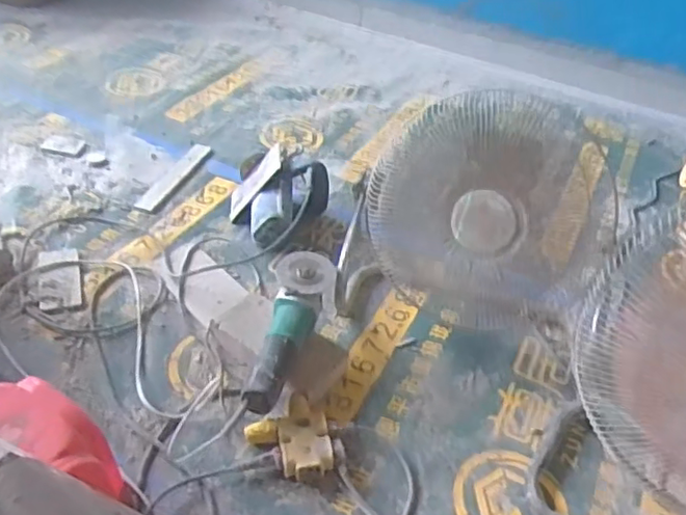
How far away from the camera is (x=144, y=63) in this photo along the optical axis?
184.0 centimetres

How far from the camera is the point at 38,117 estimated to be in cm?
163.3

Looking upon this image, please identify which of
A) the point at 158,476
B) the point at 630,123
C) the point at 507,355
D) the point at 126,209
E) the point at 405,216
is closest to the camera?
the point at 158,476

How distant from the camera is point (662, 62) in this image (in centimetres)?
188.4

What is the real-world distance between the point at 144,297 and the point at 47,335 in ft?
0.571

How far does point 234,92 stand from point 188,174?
43.8cm

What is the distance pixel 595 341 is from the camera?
1.047m

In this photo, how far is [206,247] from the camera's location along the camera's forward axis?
129.6 centimetres

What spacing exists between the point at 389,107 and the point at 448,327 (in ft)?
2.744

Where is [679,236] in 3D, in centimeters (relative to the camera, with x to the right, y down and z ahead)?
(69.8, -4.4, 136.9)

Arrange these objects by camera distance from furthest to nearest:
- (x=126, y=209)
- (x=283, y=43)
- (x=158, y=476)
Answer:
(x=283, y=43) > (x=126, y=209) > (x=158, y=476)

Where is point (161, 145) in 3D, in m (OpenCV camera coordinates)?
(-0.428, -0.264, 1.559)

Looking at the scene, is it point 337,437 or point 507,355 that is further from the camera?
point 507,355

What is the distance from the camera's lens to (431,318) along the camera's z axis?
1.179 metres

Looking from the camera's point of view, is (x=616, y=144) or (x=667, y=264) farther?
(x=616, y=144)

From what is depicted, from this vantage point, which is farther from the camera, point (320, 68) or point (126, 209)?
point (320, 68)

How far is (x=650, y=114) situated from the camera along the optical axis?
1.831 metres

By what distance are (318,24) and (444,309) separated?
4.469ft

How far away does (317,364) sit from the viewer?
1029mm

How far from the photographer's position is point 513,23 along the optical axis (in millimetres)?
2038

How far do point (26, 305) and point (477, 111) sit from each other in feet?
3.867

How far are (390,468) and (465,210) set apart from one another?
403 mm

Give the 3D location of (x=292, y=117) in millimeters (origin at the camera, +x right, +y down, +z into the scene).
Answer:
(-132, -366, 1728)
